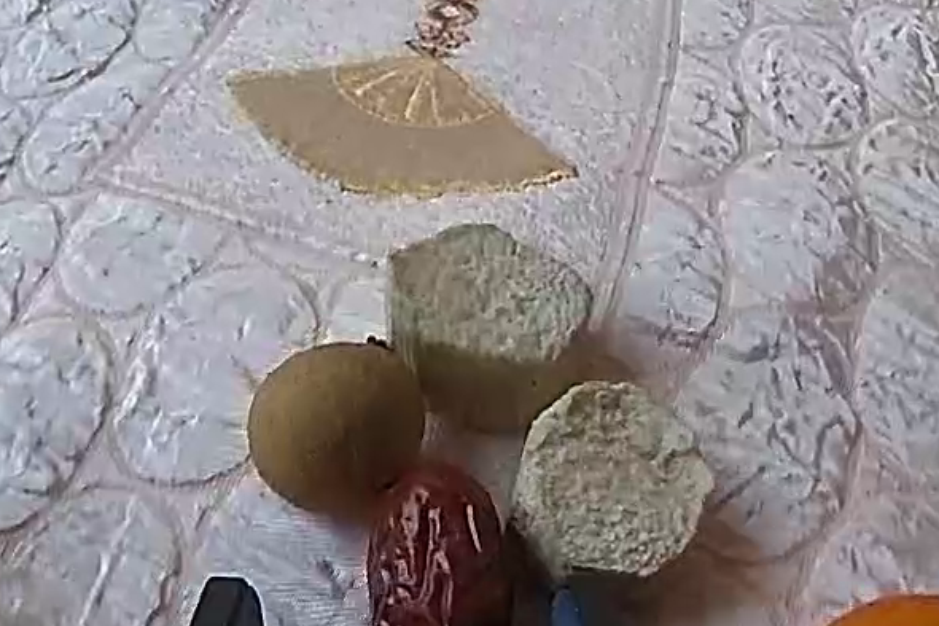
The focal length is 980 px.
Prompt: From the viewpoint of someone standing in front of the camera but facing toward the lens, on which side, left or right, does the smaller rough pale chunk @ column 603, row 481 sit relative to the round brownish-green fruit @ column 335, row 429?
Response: left

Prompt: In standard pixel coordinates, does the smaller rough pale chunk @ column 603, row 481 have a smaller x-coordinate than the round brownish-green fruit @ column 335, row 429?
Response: no

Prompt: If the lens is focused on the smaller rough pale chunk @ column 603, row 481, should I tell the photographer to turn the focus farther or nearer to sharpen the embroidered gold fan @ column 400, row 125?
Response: farther

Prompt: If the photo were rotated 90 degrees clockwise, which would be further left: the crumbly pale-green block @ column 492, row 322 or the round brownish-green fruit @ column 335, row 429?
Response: the round brownish-green fruit

